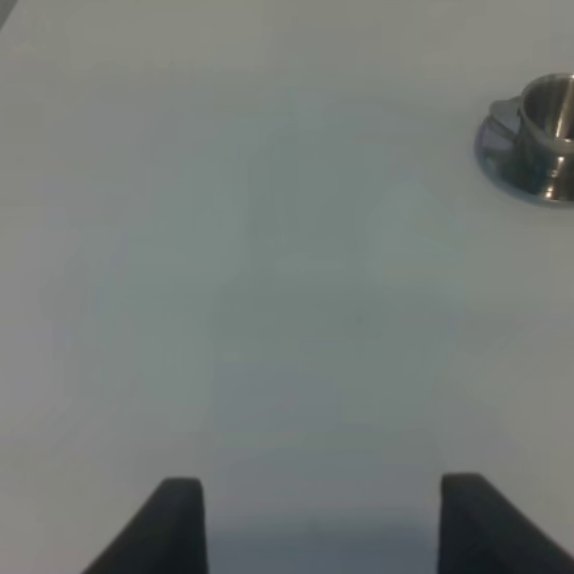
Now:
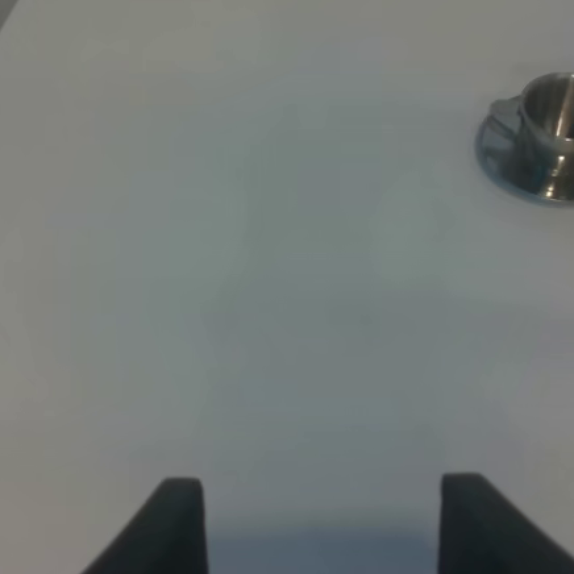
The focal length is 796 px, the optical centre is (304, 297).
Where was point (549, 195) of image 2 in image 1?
[549, 196]
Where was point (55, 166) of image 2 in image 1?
[56, 167]
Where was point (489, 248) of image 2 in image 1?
[488, 249]
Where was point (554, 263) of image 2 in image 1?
[554, 264]
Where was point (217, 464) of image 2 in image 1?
[216, 464]
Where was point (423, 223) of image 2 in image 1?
[422, 223]
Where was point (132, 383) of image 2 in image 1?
[131, 384]
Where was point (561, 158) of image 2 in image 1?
[560, 159]
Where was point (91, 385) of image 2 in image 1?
[91, 385]
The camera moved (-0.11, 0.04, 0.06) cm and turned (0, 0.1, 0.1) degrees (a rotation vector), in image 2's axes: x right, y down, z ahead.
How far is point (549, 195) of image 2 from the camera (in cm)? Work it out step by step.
Same point in image 1: (549, 196)
Lens distortion: small
Without the rotation = (549, 196) rotated by (0, -0.1, -0.1) degrees = (547, 196)
Disparity in x = 547 - 549 = -2 px, too small to triangulate
Estimated depth ≈ 37.6 cm
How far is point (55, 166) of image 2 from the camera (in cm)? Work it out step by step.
Same point in image 1: (56, 167)
Lens distortion: small
Without the rotation = (56, 167) rotated by (0, -0.1, -0.1) degrees = (54, 167)
Disparity in x = 54 - 55 = -1 px, too small to triangulate
Estimated depth ≈ 39.2 cm
